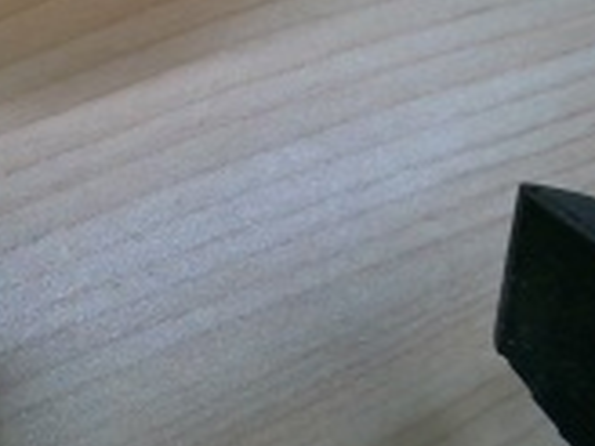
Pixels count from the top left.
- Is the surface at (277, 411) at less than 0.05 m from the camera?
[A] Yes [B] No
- B
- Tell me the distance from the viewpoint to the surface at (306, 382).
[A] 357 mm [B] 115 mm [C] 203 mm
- B
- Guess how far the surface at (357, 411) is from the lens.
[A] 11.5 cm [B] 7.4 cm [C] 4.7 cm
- A
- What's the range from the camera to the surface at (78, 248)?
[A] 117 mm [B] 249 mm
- A
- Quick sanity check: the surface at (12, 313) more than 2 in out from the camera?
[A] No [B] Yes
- B
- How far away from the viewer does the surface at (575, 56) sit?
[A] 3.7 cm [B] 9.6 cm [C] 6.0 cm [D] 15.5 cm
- D
